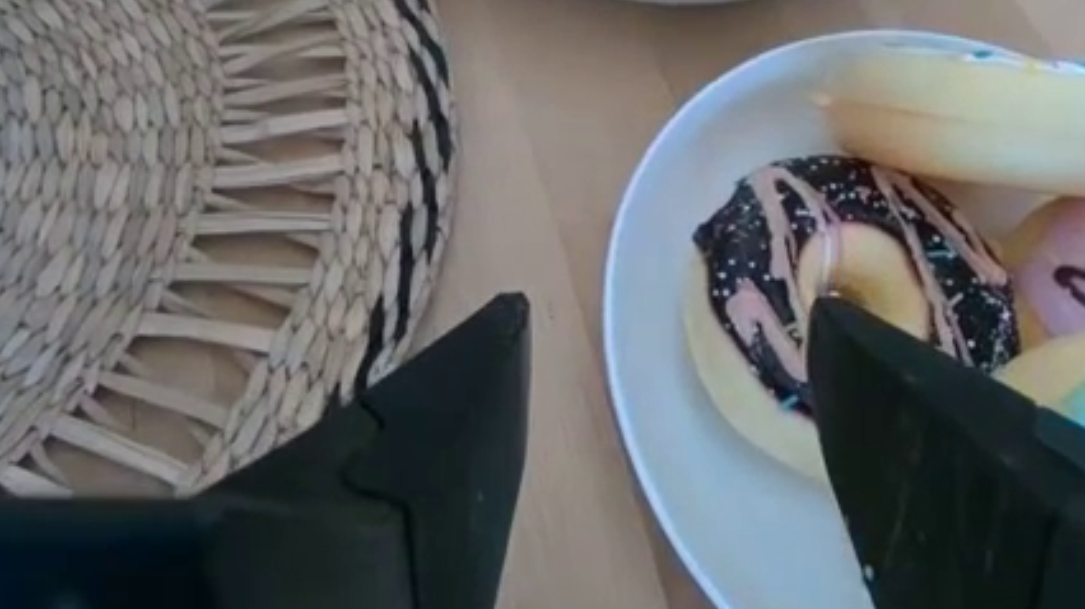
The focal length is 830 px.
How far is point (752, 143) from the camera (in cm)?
24.2
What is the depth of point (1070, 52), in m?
0.288
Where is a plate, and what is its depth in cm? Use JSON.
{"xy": [752, 523], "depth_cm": 18.8}
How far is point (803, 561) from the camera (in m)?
0.186
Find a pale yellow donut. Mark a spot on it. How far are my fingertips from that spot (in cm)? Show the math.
Where the fingertips would meet: pixel (672, 351), depth ≈ 10.9 cm
Pale yellow donut: pixel (989, 121), depth ≈ 18.5 cm
Ahead = object depth - fingertip depth = 18.5 - 10.9 = 7.6 cm
Right of the fingertips ≈ 7.9 cm
Down from the fingertips ≈ -3.9 cm
Total distance = √(ahead² + right² + down²) = √(7.6² + 7.9² + (-3.9)²) = 11.6 cm
